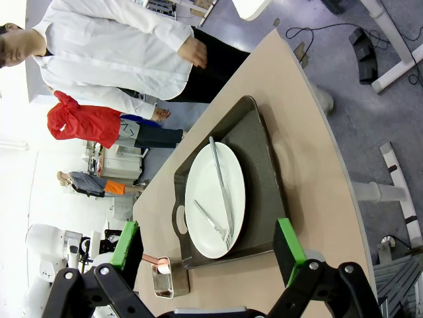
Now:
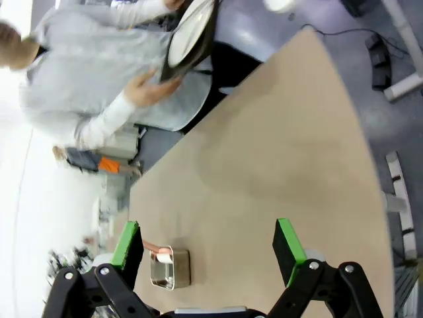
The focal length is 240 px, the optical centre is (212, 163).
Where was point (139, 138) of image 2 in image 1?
[142, 158]
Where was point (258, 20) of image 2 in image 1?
[244, 30]
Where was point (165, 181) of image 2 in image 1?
[162, 194]
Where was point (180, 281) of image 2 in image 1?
[179, 289]
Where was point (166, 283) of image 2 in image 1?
[169, 293]
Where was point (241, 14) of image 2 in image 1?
[230, 24]
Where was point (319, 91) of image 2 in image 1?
[287, 89]
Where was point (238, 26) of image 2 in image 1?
[227, 37]
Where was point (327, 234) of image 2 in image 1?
[306, 227]
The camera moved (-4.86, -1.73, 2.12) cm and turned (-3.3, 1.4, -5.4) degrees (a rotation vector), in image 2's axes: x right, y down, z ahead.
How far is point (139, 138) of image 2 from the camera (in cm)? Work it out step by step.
In image 1: (142, 158)
Lens distortion: small
Without the rotation = (142, 158) rotated by (3.3, -1.4, 5.4) degrees = (137, 137)
Shift in x = 137 - 139 = -2 px, too small to triangulate
Estimated depth ≈ 471.8 cm
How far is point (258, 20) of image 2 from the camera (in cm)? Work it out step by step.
In image 1: (244, 30)
Lens distortion: too large to triangulate
Estimated depth ≈ 189.2 cm
